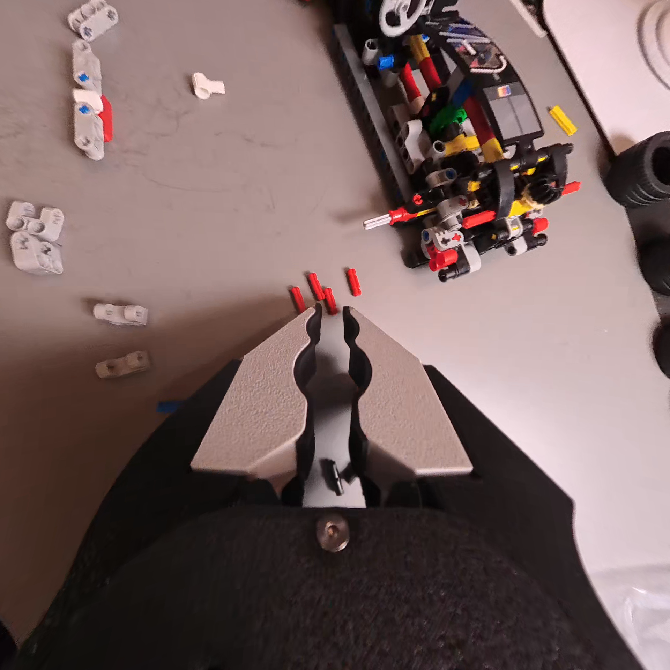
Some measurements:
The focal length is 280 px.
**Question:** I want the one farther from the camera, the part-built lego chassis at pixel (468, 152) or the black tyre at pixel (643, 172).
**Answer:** the black tyre

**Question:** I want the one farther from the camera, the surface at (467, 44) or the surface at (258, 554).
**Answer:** the surface at (467, 44)

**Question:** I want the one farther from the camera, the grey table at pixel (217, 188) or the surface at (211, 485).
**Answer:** the grey table at pixel (217, 188)

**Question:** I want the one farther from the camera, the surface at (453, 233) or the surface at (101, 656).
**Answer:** the surface at (453, 233)

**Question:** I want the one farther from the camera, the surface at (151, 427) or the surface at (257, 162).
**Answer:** the surface at (257, 162)

